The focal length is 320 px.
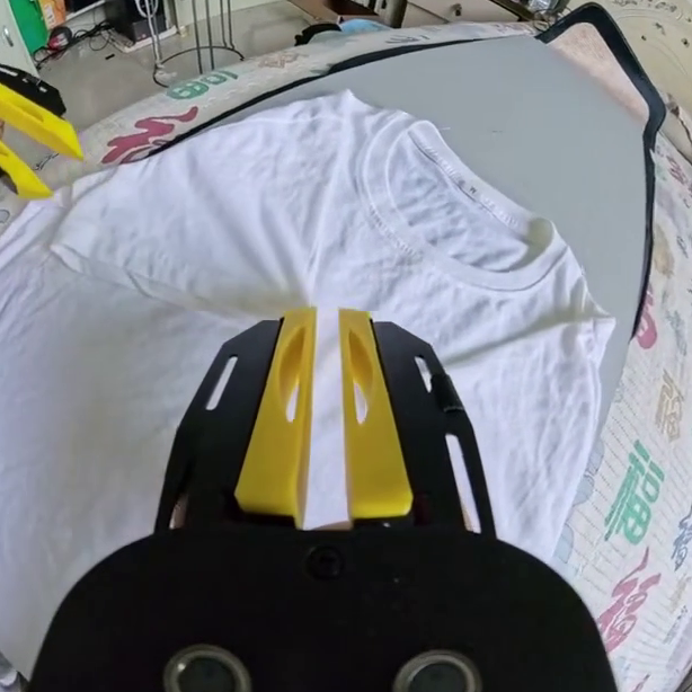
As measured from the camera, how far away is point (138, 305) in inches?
7.76

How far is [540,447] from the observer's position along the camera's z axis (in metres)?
0.229

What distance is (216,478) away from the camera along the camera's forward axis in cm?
6.4

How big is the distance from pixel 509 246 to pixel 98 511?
410 millimetres

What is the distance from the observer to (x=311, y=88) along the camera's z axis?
0.303 m

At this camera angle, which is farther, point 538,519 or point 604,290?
point 604,290

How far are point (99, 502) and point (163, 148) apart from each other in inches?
12.82

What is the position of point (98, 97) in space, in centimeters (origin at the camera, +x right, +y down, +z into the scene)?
(-120.0, -118.6, 93.8)

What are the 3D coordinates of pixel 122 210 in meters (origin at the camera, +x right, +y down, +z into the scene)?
(-0.184, -0.109, 0.205)

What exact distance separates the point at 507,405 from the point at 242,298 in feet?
0.728

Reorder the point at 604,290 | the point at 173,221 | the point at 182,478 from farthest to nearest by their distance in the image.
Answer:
1. the point at 604,290
2. the point at 173,221
3. the point at 182,478

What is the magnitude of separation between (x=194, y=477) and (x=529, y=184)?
0.441 metres

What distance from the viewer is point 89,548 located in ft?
0.484

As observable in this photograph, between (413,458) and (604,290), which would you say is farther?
(604,290)

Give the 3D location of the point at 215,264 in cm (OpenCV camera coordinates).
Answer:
(-9.6, -5.9, 21.6)

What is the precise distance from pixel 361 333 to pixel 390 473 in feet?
0.169

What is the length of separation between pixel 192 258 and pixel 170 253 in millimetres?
18

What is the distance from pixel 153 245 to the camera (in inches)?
8.16

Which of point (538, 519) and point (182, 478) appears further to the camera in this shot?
point (538, 519)

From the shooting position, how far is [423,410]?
0.266ft

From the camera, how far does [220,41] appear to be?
108.0cm

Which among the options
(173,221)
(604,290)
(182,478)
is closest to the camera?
(182,478)

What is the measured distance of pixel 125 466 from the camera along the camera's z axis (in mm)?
169
